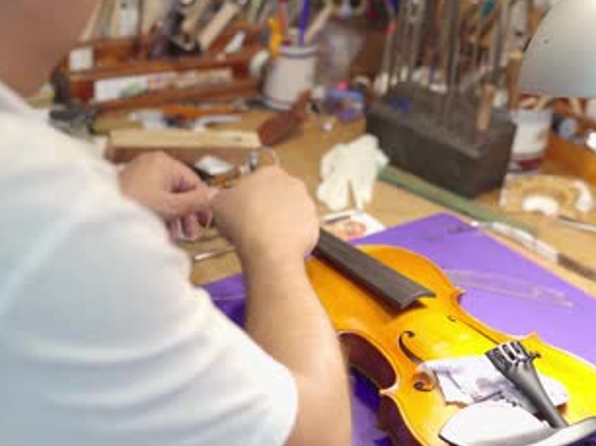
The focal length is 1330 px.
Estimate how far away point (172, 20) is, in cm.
154.3
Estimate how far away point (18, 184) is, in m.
0.71
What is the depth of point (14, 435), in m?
0.73
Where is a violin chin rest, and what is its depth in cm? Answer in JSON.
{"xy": [519, 433], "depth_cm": 96.4}
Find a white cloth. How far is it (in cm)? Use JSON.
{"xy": [351, 172], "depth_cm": 139.0}
